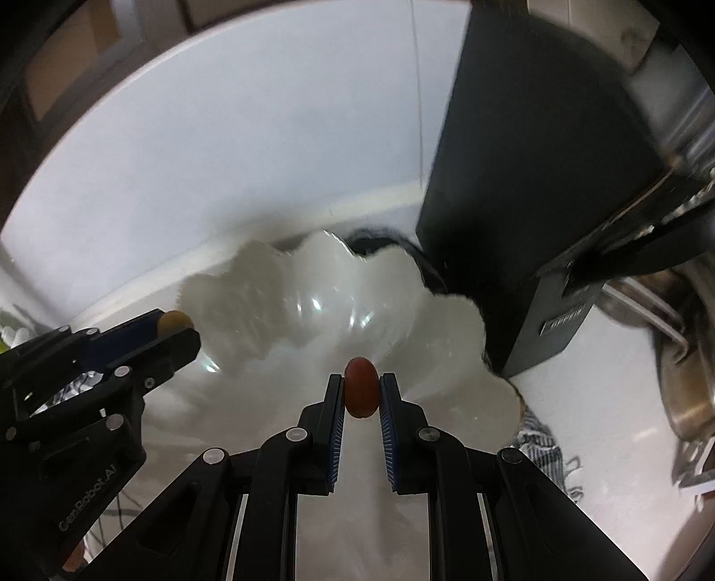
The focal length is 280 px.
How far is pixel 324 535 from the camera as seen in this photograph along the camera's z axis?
0.142 meters

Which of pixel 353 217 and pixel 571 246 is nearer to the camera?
pixel 571 246

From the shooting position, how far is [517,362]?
173 mm

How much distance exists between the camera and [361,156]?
22.0 centimetres

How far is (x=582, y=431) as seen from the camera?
6.13 inches

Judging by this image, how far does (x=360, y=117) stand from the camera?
187mm

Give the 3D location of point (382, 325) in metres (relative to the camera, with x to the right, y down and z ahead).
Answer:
(0.015, 0.013, 0.199)

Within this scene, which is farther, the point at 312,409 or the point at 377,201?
the point at 377,201

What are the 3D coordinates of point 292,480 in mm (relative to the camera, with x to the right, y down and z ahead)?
(-19, 47, 62)

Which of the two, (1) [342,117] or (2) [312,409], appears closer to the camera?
(2) [312,409]

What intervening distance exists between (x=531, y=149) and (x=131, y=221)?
1.009 ft

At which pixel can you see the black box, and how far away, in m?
(527, 188), 0.088 m

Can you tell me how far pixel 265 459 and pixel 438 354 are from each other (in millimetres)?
132

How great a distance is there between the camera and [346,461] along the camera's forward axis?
173 millimetres

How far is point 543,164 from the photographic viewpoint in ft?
0.244

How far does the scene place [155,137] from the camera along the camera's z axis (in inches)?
5.49

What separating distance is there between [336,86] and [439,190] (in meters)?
0.114

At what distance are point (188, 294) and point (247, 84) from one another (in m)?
0.175
